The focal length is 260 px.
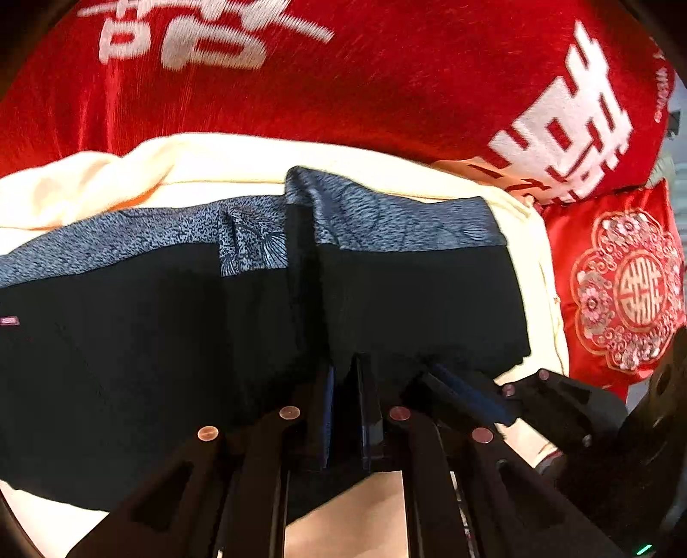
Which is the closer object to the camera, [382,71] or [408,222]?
[382,71]

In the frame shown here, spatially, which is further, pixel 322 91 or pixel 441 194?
pixel 441 194

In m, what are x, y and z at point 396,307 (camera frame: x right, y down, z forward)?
(0.034, 0.010, 0.170)

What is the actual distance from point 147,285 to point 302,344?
9.9 cm

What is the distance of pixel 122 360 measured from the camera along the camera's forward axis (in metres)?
0.110

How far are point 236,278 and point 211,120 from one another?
12.3 centimetres

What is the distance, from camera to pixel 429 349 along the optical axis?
174 millimetres

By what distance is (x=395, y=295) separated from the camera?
0.565 ft

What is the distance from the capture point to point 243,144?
175 millimetres

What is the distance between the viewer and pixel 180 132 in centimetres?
14.6

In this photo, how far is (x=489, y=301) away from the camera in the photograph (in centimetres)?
20.3

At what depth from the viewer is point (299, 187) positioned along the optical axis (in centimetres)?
16.5

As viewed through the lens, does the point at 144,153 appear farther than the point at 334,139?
No

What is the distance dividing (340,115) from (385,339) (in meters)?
0.168

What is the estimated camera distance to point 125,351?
112 millimetres

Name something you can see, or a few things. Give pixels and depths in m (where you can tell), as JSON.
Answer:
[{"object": "red blanket", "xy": [344, 86], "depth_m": 0.141}, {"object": "blue patterned band", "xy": [387, 219]}, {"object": "red embroidered cushion", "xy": [623, 292]}, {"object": "pants", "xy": [172, 344], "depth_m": 0.124}, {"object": "cream sheet", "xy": [193, 172], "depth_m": 0.158}]

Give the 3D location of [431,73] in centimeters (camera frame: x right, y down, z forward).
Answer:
(6.0, -15.0, 12.9)

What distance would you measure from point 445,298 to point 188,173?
0.694ft
